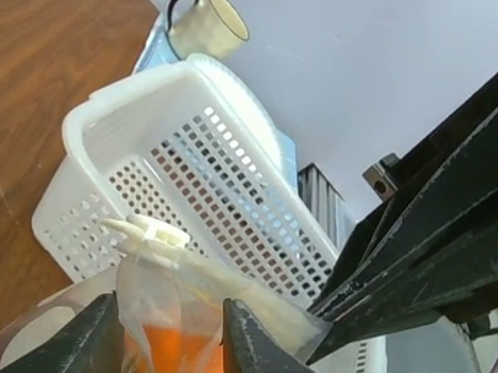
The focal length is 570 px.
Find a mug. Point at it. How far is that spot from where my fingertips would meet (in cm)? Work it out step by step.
Where the fingertips would meet: pixel (172, 306), depth: about 14.8 cm
Mug: pixel (212, 28), depth: about 76.7 cm
Forward = object depth - fingertip depth = 76.7 - 14.8 = 61.9 cm
Right of the fingertips: about 2.0 cm
Down from the fingertips: about -27.6 cm
Straight-line distance = sqrt(forward^2 + right^2 + down^2) = sqrt(61.9^2 + 2.0^2 + (-27.6)^2) = 67.8 cm
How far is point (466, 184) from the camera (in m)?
0.187
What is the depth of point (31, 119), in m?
0.495
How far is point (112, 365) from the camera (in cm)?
12.3
